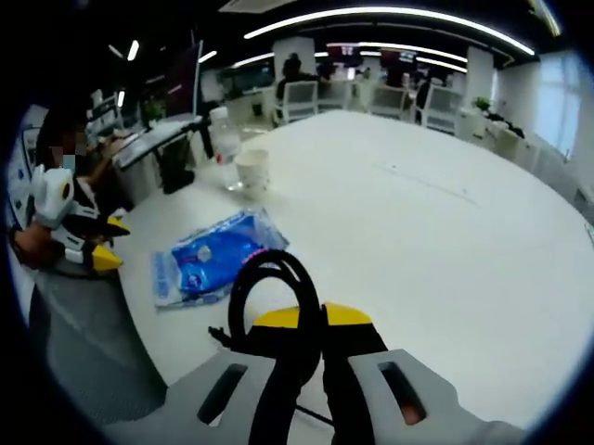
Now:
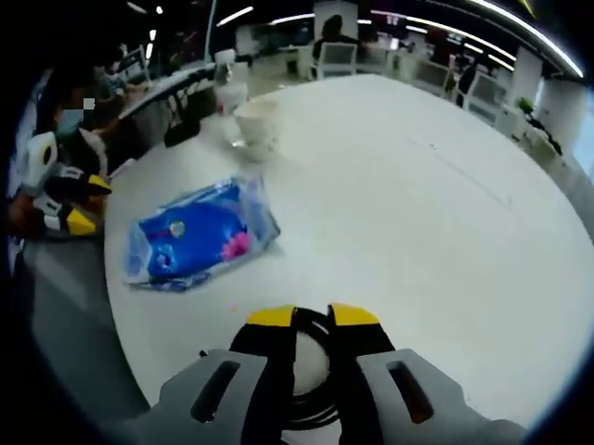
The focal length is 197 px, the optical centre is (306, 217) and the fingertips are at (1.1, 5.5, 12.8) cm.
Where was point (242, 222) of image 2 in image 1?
[258, 243]
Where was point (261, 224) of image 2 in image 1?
[273, 243]
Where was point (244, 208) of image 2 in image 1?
[257, 232]
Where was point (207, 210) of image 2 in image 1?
[228, 237]
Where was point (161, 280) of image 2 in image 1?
[193, 296]
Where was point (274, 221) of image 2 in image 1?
[283, 238]
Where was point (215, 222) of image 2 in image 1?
[235, 246]
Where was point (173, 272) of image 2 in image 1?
[203, 288]
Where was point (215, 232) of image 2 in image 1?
[236, 253]
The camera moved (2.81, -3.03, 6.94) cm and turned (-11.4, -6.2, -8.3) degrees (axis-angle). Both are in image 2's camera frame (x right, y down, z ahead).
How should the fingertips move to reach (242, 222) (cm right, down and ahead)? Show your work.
Same point in image 1: (258, 243)
Lens distortion: small
Corrected for the turn = (258, 243) rotated by (11.4, 6.2, 8.3) degrees = (280, 198)
Disparity in x = 280 - 242 = 38 px
Pixels from centre = 280 - 306 = -26 px
Depth = (focal length × move right - pixels from centre × move ahead) / disparity = (197 × 2.81 - (-26) × 6.94) / 38 = (553.57 - (-180.44)) / 38 = 734.01 / 38 = 19.3 cm
Right of the camera ≈ -6.5 cm
Down from the camera ≈ 0.5 cm
Offset = (right, down, depth) - fingertips = (-6.5, 0.5, 19.3) - (1.1, 5.5, 12.8) = (-7.6, -5.0, 6.5) cm
Would the fingertips close on that exact spot? no
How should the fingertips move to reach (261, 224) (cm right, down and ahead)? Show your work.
Same point in image 1: (273, 243)
Lens distortion: small
Corrected for the turn = (273, 243) rotated by (11.4, 6.2, 8.3) degrees = (294, 200)
Disparity in x = 294 - 261 = 33 px
Pixels from centre = 294 - 306 = -12 px
Depth = (focal length × move right - pixels from centre × move ahead) / disparity = (197 × 2.81 - (-12) × 6.94) / 33 = (553.57 - (-83.28)) / 33 = 636.85 / 33 = 19.3 cm
Right of the camera = (x - centre x) × depth / focal length = (261 - 306) × 19.3 / 197 = -4.4 cm
Down from the camera = (y - centre y) × depth / focal length = (224 - 217) × 19.3 / 197 = 0.7 cm
Offset = (right, down, depth) - fingertips = (-4.4, 0.7, 19.3) - (1.1, 5.5, 12.8) = (-5.5, -4.8, 6.5) cm
Would the fingertips close on that exact spot? no
